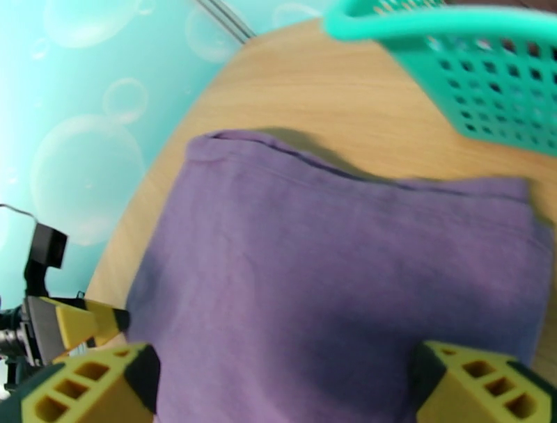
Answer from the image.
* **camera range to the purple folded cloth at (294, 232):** 19 centimetres
